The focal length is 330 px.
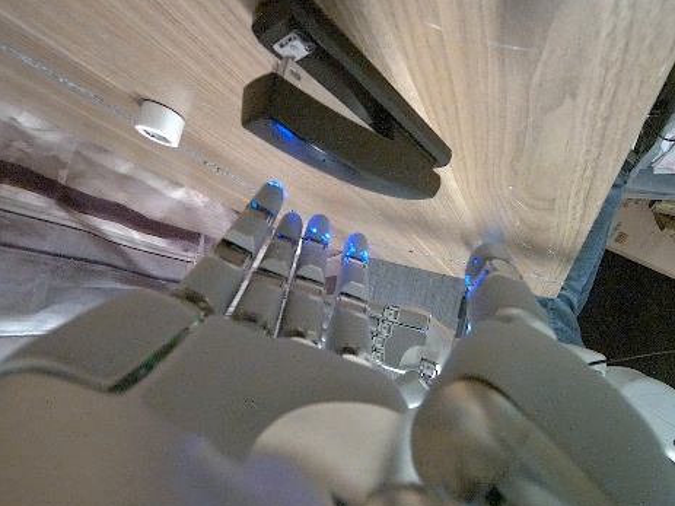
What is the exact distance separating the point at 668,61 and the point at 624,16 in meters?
0.03

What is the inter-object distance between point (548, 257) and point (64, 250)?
0.75m

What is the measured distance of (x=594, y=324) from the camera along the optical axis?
6.436ft

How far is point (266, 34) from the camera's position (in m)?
0.16

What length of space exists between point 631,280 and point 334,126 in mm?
2381

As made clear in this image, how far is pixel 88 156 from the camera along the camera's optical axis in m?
0.58

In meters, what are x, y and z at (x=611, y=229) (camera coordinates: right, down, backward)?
(1.459, -0.112, -1.775)

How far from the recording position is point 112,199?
615mm

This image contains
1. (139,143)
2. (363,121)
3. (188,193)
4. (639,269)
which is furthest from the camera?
(639,269)

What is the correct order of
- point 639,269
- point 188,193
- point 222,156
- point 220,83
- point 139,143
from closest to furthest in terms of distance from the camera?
point 220,83, point 222,156, point 139,143, point 188,193, point 639,269

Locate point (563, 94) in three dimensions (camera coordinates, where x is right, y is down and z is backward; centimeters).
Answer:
(11.1, -7.2, -16.5)

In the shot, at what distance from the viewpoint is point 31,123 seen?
515 millimetres

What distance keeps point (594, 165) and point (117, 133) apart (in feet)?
1.82

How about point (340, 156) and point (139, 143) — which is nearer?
point (340, 156)

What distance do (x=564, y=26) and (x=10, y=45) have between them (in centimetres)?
42.3

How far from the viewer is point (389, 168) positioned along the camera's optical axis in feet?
0.68

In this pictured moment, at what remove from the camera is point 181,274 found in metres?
0.77

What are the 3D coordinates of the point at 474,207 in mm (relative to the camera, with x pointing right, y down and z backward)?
(142, -43, -344)

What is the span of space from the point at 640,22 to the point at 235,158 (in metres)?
0.38

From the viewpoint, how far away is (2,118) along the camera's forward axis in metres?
0.48

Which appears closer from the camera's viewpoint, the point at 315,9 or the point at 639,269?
the point at 315,9

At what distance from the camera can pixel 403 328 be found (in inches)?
19.69

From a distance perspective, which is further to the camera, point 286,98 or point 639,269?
point 639,269
